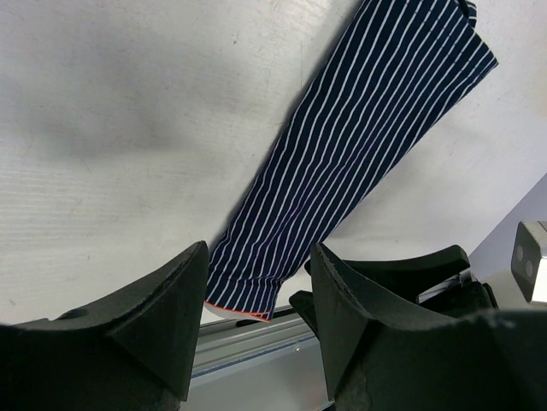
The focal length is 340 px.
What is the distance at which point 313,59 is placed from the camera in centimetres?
19.4

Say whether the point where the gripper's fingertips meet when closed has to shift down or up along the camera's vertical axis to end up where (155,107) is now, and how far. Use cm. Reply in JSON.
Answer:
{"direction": "up", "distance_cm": 6.7}

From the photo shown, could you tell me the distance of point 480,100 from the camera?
0.323 metres

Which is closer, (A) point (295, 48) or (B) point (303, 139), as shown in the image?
(A) point (295, 48)

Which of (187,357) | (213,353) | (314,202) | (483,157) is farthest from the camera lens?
(483,157)

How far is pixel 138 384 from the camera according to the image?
0.240ft

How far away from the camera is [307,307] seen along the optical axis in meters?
0.241

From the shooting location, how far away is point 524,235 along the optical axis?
217 mm

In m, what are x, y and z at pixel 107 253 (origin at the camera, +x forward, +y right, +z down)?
(0.207, -0.102, 0.027)

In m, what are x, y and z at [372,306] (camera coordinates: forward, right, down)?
(0.079, 0.024, 0.023)

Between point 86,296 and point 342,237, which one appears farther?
point 342,237

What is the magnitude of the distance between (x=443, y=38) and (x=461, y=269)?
0.526ft

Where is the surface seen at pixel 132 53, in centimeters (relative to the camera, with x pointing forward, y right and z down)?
(14.4, -6.0, -6.7)

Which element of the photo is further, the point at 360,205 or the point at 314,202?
the point at 360,205

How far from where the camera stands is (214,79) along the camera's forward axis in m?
0.171

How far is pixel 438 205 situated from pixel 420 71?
0.906ft

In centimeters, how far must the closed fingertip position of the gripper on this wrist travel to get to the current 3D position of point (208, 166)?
7.8

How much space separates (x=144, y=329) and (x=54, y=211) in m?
0.129

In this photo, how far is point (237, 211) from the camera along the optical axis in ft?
0.804

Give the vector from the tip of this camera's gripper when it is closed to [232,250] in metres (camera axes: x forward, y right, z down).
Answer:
(0.100, -0.024, 0.013)

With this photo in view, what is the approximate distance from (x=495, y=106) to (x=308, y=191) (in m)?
0.249

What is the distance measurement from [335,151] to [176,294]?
0.162m

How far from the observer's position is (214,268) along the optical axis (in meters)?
0.249

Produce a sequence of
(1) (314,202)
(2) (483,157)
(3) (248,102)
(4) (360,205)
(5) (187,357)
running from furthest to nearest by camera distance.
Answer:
1. (2) (483,157)
2. (4) (360,205)
3. (1) (314,202)
4. (3) (248,102)
5. (5) (187,357)

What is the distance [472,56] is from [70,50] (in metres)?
0.214

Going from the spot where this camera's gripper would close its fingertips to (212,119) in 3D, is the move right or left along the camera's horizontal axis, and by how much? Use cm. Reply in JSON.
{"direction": "left", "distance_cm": 2.8}

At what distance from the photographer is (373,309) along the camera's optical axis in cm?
7.6
